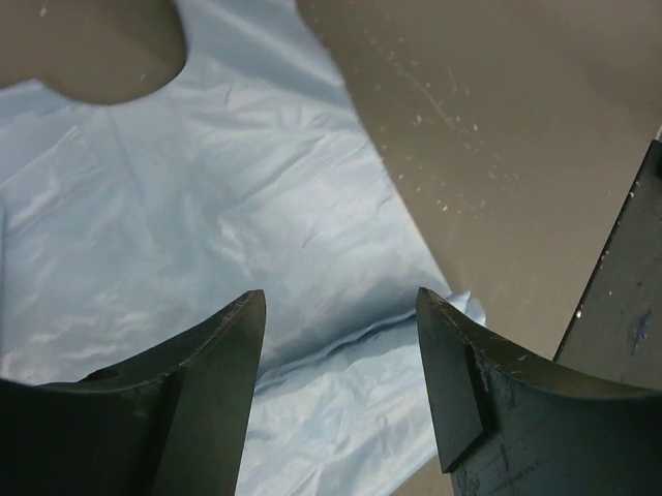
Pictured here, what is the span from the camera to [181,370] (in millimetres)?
78

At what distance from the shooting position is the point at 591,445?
0.051 metres

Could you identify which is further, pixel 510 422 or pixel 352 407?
pixel 352 407

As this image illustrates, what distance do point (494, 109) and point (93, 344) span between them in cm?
27.1

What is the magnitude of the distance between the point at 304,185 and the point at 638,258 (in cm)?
26.8

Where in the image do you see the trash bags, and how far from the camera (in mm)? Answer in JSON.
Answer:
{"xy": [187, 208], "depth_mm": 206}

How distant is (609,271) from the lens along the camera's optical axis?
0.987 ft

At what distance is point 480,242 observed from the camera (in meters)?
0.265

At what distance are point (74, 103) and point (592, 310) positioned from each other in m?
0.350

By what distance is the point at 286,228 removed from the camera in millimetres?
223

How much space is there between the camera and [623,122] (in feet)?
0.988

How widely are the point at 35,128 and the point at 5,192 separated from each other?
0.032m

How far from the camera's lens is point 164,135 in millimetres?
201

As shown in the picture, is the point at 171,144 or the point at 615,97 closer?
the point at 171,144

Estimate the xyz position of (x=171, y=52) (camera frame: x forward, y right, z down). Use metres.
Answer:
(0.200, -0.083, -0.099)

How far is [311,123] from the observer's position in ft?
0.737

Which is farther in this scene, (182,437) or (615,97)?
(615,97)

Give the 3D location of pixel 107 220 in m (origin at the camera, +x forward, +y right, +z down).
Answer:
(0.195, -0.111, -0.014)
